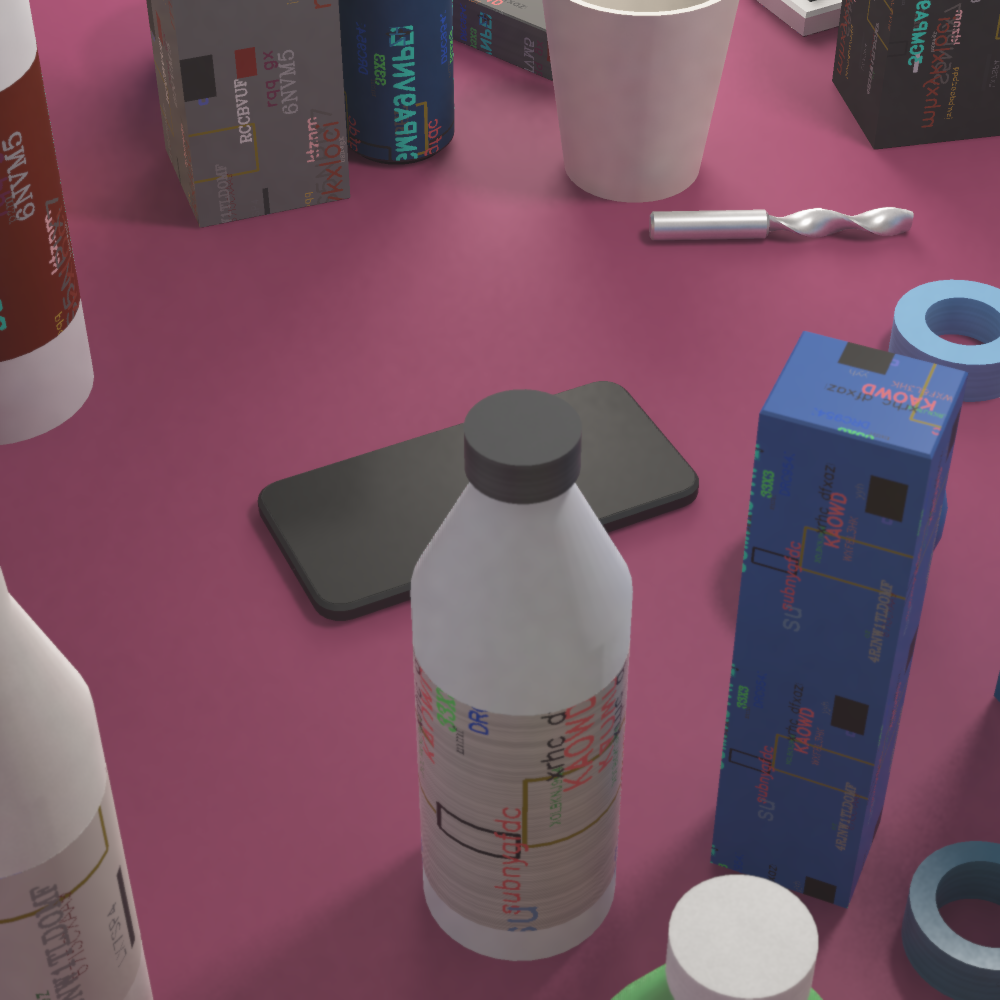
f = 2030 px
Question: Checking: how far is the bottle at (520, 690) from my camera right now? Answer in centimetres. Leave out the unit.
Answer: 53.7

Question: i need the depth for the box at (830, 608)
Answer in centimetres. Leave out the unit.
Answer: 55.3

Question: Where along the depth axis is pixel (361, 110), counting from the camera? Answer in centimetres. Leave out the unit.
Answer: 92.5

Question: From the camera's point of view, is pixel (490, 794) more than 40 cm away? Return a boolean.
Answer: true

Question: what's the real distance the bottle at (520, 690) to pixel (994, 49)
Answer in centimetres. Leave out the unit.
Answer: 51.6

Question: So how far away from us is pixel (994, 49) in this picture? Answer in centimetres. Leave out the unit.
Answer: 92.7

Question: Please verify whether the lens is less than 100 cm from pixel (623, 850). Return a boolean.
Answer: true

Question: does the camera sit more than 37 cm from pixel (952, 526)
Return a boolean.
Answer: true

